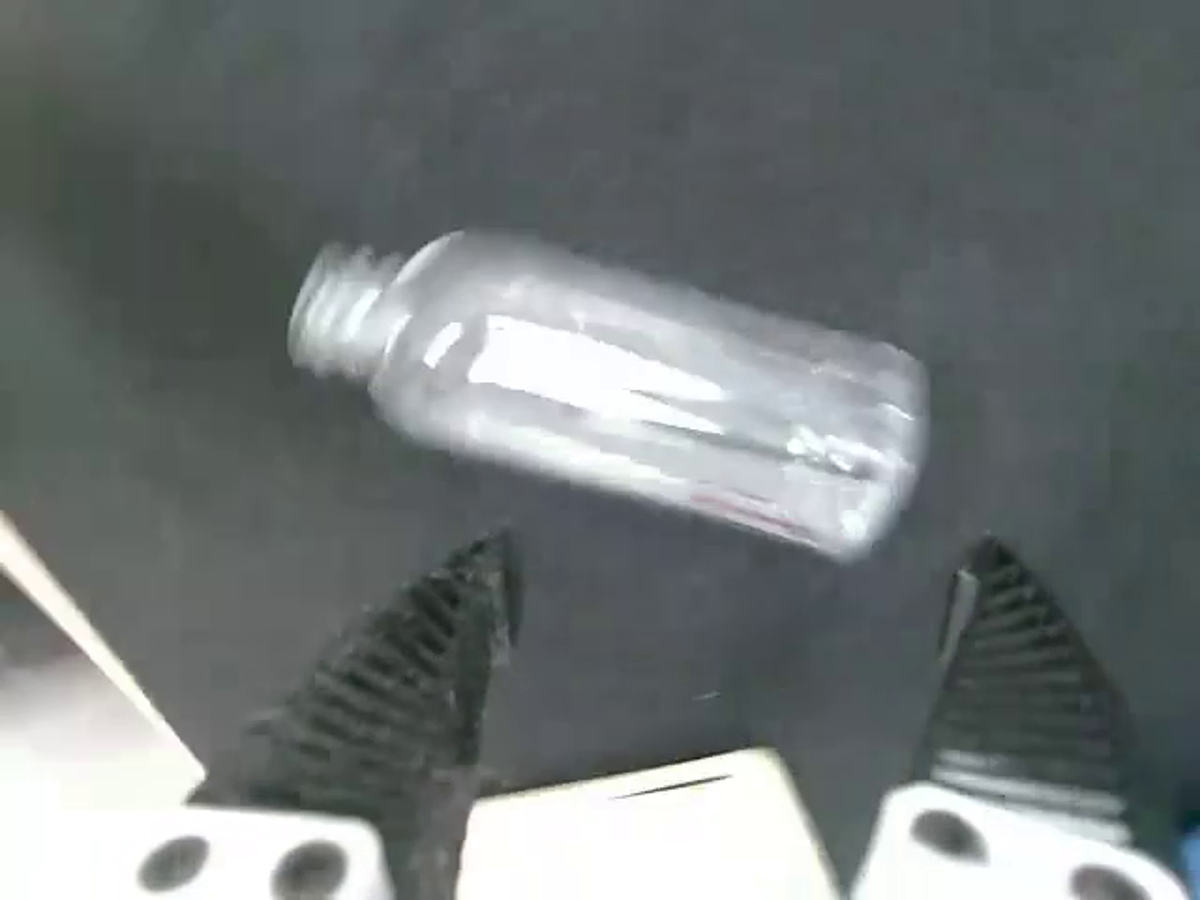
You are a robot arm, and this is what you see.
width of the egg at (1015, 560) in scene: Not in frame.
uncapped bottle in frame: 1.
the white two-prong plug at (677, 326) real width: White two-prong plug not found.
